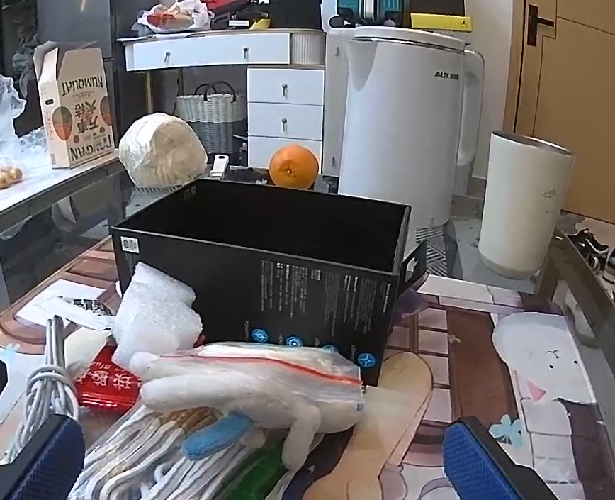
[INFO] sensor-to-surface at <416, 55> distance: 41.7 cm.
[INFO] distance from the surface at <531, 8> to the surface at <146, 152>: 212.1 cm.
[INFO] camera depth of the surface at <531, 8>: 174.1 cm.
